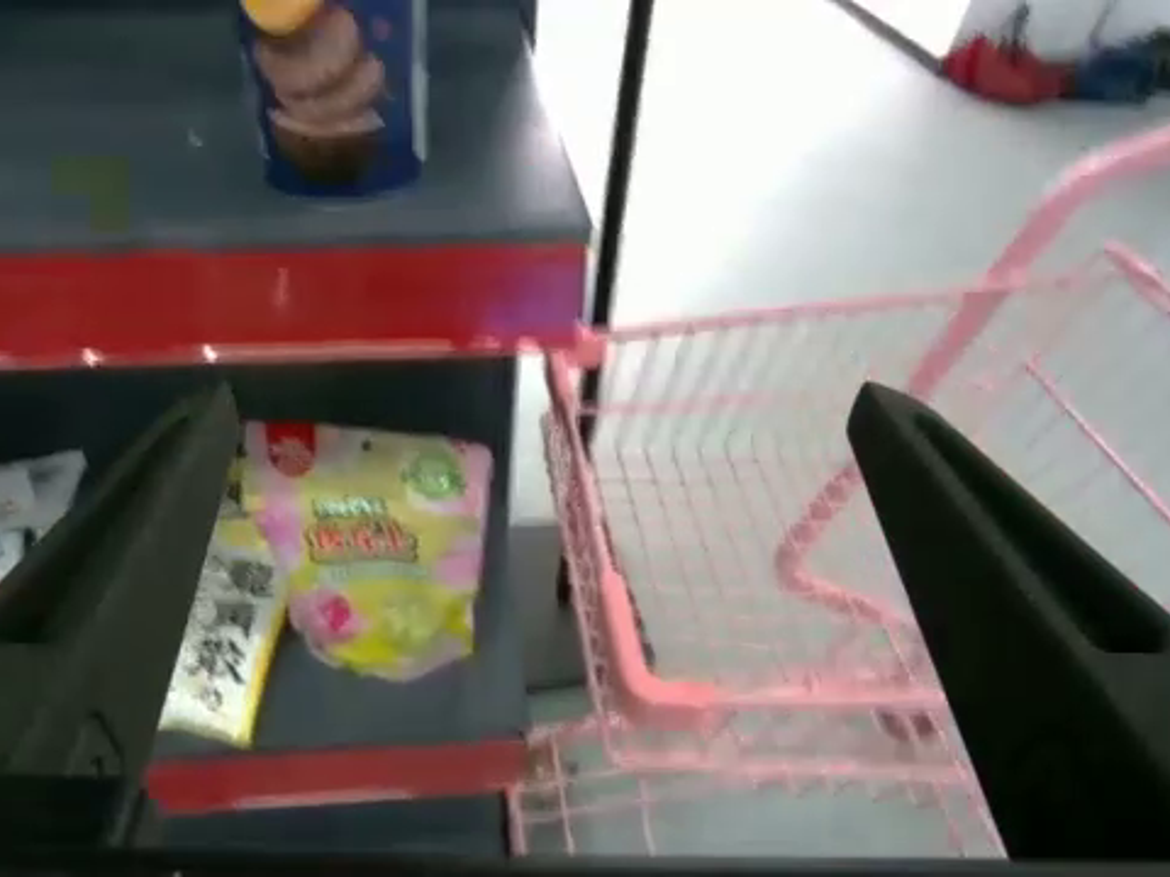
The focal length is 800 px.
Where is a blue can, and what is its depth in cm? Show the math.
Position in the image: (330, 98)
Opposite edges: (259, 97), (427, 97)
Size in pixels = 427 - 259 = 168 px
Real size: about 6.0 cm
Distance from the camera = focal length * real size / size in pixels = 800 * 6.0 / 168 = 28.6 cm
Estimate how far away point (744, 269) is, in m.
2.199
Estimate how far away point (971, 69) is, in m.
3.051
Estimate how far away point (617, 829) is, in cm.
102.1
